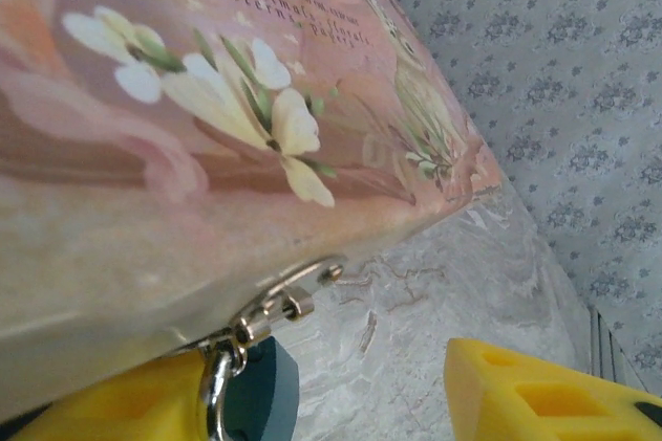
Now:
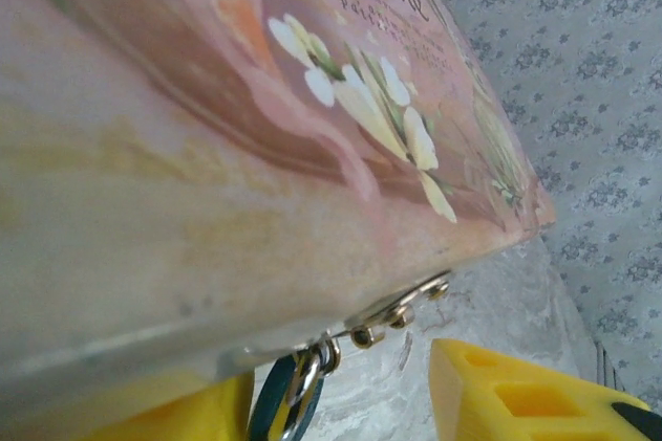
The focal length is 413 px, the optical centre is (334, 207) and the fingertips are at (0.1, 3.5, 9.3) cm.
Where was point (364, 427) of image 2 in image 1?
[320, 413]
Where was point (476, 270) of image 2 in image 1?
[451, 245]
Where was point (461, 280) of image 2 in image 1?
[433, 256]
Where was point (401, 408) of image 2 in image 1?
[364, 389]
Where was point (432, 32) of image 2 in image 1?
[344, 5]
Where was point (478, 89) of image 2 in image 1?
[406, 58]
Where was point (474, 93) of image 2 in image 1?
[399, 63]
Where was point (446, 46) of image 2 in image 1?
[363, 17]
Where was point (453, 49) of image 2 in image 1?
[374, 20]
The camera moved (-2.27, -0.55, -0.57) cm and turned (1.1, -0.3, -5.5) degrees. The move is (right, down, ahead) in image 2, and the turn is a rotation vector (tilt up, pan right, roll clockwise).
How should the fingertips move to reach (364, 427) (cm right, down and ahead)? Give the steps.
Match in image 1: (320, 413)
Lens distortion: small
Without the rotation = (320, 413) rotated by (-1.1, 0.3, 5.5) degrees = (302, 421)
Shift in x = 302 - 364 = -62 px
Pixels from centre = 302 - 334 = -32 px
Depth = (focal length · move right - pixels from centre · move ahead) / shift = (413 · (-2.27) - (-32) · (-0.57)) / (-62) = (-937.51 - 18.24) / (-62) = -955.75 / (-62) = 15.4 cm
Right of the camera = (x - centre x) · depth / focal length = (364 - 334) · 15.4 / 413 = 1.1 cm
Down from the camera = (y - centre y) · depth / focal length = (427 - 207) · 15.4 / 413 = 8.2 cm
From the fingertips = (right, down, depth) - fingertips = (1.1, 8.2, 15.4) - (0.1, 3.5, 9.3) = (1.0, 4.7, 6.1) cm
Is that point where the fingertips would close? no
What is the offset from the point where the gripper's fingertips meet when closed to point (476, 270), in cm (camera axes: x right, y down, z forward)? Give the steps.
Match in image 1: (451, 245)
Lens distortion: small
Without the rotation = (451, 245) rotated by (-1.1, 0.3, 5.5) degrees = (449, 264)
Shift in x = 449 - 476 = -27 px
Pixels from centre = 449 - 334 = 115 px
Depth = (focal length · move right - pixels from centre · move ahead) / shift = (413 · (-2.27) - 115 · (-0.57)) / (-27) = (-937.51 - (-65.55)) / (-27) = -871.96 / (-27) = 32.3 cm
Right of the camera = (x - centre x) · depth / focal length = (476 - 334) · 32.3 / 413 = 11.1 cm
Down from the camera = (y - centre y) · depth / focal length = (270 - 207) · 32.3 / 413 = 4.9 cm
From the fingertips = (right, down, depth) - fingertips = (11.1, 4.9, 32.3) - (0.1, 3.5, 9.3) = (11.0, 1.4, 23.0) cm
Is that point where the fingertips would close? no
